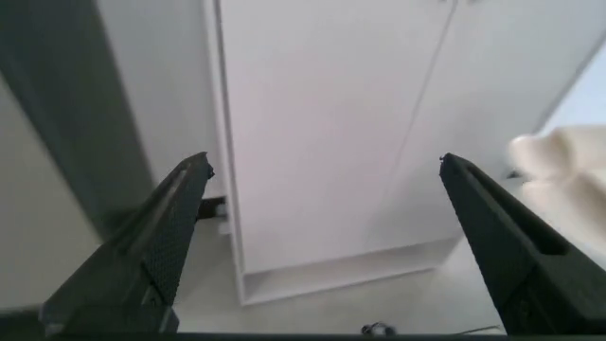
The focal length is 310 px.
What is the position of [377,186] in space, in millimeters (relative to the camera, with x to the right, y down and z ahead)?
(99, 14, 405)

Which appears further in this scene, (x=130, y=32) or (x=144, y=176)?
(x=144, y=176)

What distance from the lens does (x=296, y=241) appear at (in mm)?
448

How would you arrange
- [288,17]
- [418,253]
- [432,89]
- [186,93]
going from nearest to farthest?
[288,17], [432,89], [186,93], [418,253]

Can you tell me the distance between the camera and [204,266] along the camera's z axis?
63.5 centimetres

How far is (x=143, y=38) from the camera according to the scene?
0.416m

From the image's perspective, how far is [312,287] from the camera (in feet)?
2.011

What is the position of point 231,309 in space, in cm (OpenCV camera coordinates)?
(-13.3, 25.2, 58.1)

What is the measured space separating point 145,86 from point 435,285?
661 millimetres

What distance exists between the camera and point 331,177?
1.204 feet

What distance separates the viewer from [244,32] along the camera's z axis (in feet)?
0.727

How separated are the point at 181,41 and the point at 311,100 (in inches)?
10.54

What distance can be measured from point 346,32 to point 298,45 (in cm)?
3.9

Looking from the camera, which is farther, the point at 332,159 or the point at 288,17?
the point at 332,159

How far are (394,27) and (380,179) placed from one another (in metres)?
0.195

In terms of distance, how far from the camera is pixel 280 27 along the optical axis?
225 millimetres

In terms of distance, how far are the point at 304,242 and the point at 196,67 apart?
309mm

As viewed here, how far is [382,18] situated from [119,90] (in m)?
0.403

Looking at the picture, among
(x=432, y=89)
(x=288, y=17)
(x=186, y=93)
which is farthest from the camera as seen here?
(x=186, y=93)

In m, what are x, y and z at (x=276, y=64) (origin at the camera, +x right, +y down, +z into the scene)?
(-0.020, -0.088, 0.245)

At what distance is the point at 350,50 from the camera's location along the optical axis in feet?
0.835

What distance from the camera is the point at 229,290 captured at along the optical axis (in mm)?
605

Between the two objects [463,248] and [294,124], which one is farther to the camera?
[463,248]
